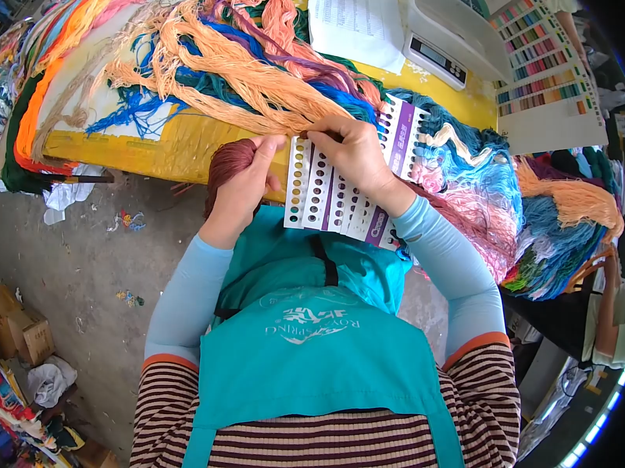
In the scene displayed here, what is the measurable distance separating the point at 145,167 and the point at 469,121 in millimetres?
629

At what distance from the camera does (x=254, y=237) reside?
1.635 feet

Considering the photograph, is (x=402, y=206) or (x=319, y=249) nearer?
(x=402, y=206)

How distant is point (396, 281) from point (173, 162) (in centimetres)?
50.0

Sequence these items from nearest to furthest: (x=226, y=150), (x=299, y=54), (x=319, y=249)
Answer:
(x=226, y=150) → (x=299, y=54) → (x=319, y=249)

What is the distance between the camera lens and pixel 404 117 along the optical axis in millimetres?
339

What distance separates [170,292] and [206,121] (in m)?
0.26

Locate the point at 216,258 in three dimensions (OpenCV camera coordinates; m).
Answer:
(-0.123, 0.033, 0.291)

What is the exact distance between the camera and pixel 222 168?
0.863 ft

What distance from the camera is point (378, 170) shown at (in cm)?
28.7

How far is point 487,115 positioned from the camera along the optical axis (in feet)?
1.33

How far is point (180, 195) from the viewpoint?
942mm

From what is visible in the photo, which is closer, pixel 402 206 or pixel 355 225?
pixel 402 206

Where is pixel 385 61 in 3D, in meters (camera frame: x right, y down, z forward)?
(0.148, -0.323, 0.356)

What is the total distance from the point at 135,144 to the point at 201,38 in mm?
224

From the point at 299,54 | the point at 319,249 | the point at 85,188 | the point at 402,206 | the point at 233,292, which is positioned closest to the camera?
the point at 402,206

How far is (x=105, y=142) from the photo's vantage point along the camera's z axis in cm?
28.9

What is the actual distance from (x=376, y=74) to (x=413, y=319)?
3.940 ft

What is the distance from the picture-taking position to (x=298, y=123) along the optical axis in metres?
0.33

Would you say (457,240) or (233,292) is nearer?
(457,240)

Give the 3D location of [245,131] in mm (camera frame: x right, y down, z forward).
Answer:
(-102, -162, 342)

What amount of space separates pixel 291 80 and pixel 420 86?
0.866 feet

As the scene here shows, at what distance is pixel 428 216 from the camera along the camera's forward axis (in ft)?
0.94
